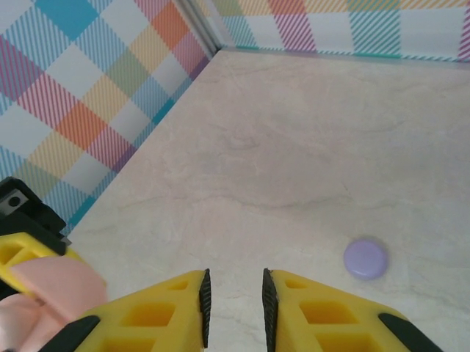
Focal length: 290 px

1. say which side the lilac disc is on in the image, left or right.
Right.
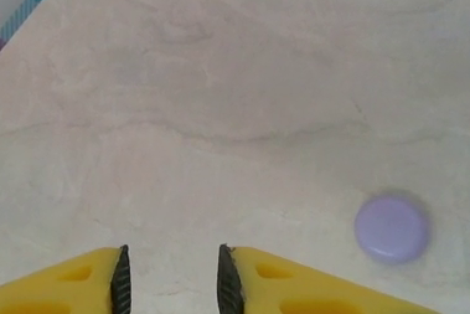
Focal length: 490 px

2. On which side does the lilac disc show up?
Right.
